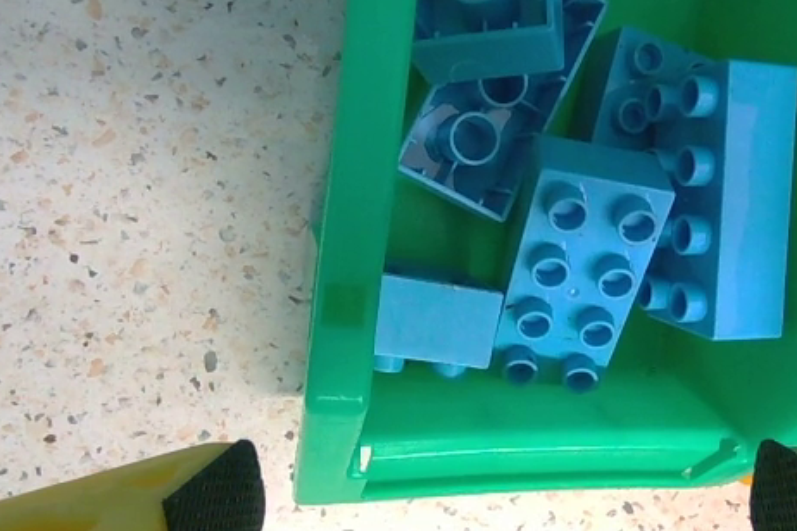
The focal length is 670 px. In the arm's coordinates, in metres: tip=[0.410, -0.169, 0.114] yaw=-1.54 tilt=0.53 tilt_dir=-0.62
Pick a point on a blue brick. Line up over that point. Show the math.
Blue brick: at (432, 321)
Going straight down, the gripper lands at: (413, 365)
Gap right in the picture ≈ 0.004 m
Gap up in the picture ≈ 0.010 m
Picture right, in the arm's axes = (cos(yaw), sin(yaw)) = (cos(-1.54), sin(-1.54)) = (0.031, -1.000)
Picture up, in the arm's axes = (-sin(yaw), cos(yaw)) = (1.000, 0.031)
Move = gap right × picture right + gap up × picture up = 0.004 × (0.031, -1.000) + 0.010 × (1.000, 0.031) = (0.010, -0.004) m
Target = tip + move = (0.410, -0.169) + (0.010, -0.004) = (0.420, -0.173) m
Length of the move = √(0.010² + (-0.004)²) = 0.011 m
Lined up before the move (within 0.02 m)? 0.011 < 0.02, so yes
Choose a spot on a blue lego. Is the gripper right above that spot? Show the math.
Blue lego: at (592, 216)
Going straight down, the gripper lands at: (413, 365)
Gap right in the picture ≈ 0.039 m
Gap up in the picture ≈ 0.035 m
Picture right, in the arm's axes = (cos(yaw), sin(yaw)) = (cos(-1.54), sin(-1.54)) = (0.031, -1.000)
Picture up, in the arm's axes = (-sin(yaw), cos(yaw)) = (1.000, 0.031)
Move = gap right × picture right + gap up × picture up = 0.039 × (0.031, -1.000) + 0.035 × (1.000, 0.031) = (0.036, -0.038) m
Target = tip + move = (0.410, -0.169) + (0.036, -0.038) = (0.446, -0.207) m
Length of the move = √(0.036² + (-0.038)²) = 0.052 m
Lined up (within 0.02 m)? 0.052 ≥ 0.02, so no
